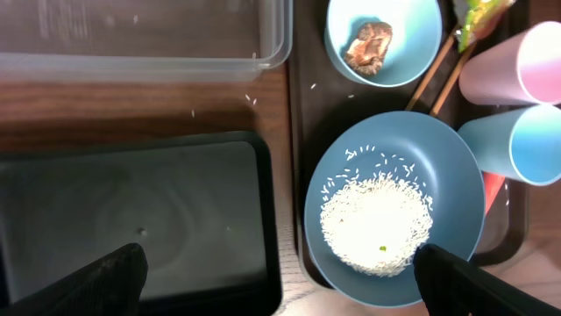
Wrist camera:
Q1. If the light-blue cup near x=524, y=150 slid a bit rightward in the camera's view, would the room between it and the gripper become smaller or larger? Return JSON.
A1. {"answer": "larger"}

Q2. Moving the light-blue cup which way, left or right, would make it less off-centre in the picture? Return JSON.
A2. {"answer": "left"}

